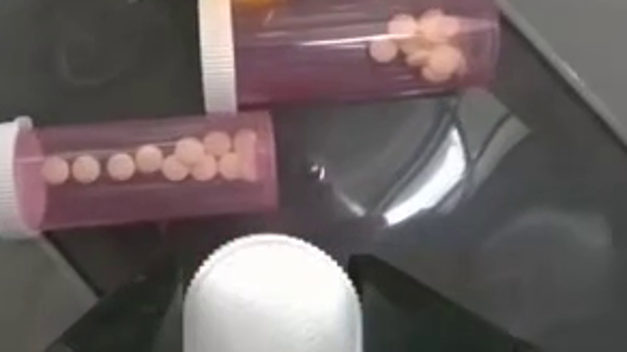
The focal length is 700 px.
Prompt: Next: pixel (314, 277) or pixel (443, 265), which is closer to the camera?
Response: pixel (314, 277)

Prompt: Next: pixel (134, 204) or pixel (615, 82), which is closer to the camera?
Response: pixel (134, 204)

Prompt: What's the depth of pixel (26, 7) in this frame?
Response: 18.2 cm

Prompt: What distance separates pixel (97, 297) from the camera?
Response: 18.0 cm

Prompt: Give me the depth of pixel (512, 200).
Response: 19.3 cm

